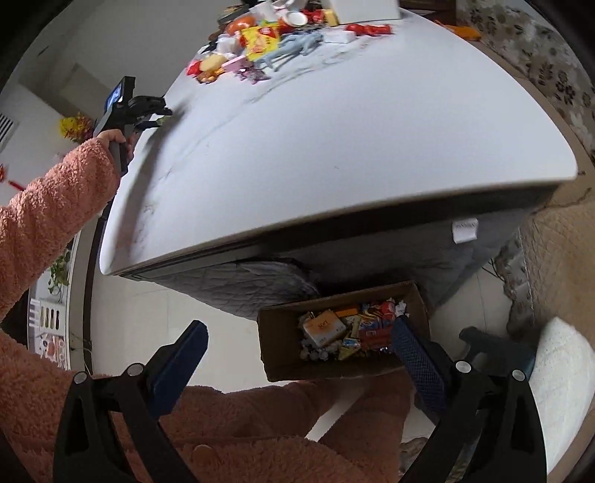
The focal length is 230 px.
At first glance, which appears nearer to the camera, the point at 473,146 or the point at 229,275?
the point at 473,146

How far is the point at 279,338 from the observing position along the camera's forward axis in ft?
2.01

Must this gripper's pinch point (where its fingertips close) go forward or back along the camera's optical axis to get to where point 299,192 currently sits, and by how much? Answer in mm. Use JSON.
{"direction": "forward", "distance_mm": 54}

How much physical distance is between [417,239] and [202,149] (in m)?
0.30

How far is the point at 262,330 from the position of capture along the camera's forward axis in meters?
0.54

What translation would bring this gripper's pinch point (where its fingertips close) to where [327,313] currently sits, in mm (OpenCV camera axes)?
(87, 136, 577)

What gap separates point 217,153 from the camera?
24.2 centimetres

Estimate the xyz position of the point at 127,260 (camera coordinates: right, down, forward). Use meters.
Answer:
(-0.245, 0.002, 0.258)

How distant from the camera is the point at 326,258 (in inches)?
12.15

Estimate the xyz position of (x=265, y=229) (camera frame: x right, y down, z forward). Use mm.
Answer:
(-29, -24, 189)

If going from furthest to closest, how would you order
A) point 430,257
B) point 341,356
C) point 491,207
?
point 341,356 → point 430,257 → point 491,207

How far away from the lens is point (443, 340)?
66.7 cm

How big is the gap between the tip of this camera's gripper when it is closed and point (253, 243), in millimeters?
113

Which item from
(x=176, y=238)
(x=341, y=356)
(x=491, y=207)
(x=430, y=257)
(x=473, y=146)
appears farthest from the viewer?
(x=341, y=356)

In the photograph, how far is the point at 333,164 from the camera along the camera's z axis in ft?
0.59

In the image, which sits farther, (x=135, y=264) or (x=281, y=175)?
(x=135, y=264)

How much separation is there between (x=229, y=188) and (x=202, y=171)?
0.06 m

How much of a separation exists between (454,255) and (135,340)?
1.78 m

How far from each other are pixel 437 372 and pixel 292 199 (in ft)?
0.53

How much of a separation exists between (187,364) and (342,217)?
5.79 inches

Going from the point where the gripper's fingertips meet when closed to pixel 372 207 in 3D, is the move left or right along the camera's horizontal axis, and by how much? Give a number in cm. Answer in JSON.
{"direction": "right", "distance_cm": 5.3}

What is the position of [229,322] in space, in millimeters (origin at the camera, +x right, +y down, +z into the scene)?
(-340, 307, 1034)

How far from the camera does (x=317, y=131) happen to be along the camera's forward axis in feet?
0.65

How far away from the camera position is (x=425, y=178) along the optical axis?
148 mm

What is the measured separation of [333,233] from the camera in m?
0.21

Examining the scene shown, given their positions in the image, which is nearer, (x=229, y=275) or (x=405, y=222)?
(x=405, y=222)

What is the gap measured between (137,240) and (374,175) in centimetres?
30.4
